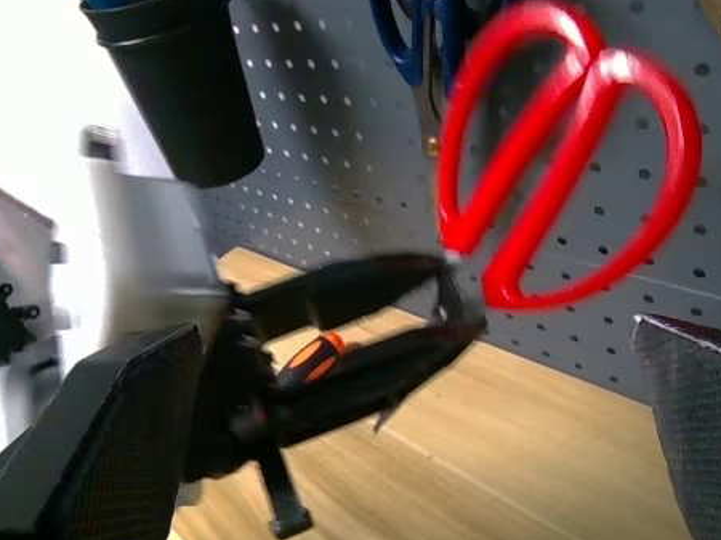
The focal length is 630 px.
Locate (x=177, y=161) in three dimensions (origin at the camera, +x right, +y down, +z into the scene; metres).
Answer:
(-0.124, -0.073, 0.428)

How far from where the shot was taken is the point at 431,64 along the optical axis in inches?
11.83

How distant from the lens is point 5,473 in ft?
0.20

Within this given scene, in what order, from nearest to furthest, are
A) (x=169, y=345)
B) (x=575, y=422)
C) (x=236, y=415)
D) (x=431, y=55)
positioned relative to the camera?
1. (x=169, y=345)
2. (x=236, y=415)
3. (x=431, y=55)
4. (x=575, y=422)

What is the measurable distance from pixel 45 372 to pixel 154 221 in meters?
0.10

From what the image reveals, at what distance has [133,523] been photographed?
7.2 cm

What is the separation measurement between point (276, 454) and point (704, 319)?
0.782ft

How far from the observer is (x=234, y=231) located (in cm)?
68.9

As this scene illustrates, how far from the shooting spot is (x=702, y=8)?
0.23 meters

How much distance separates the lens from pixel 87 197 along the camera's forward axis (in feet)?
0.46

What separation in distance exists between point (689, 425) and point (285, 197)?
19.25 inches

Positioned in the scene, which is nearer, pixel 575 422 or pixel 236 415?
pixel 236 415

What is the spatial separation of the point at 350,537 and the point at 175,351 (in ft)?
1.01

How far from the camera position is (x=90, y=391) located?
0.235ft

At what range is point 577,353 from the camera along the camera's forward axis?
1.280 feet

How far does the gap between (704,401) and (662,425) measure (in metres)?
0.01

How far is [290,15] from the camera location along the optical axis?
0.40 metres

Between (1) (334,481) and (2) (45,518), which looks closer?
(2) (45,518)

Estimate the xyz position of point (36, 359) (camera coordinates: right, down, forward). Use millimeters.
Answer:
(-112, 31, 215)

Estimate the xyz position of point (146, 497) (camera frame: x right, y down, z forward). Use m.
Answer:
(-0.026, 0.028, 0.076)

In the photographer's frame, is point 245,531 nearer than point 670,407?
No

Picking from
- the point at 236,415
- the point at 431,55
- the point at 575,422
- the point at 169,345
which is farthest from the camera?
the point at 575,422

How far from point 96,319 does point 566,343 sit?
0.32m
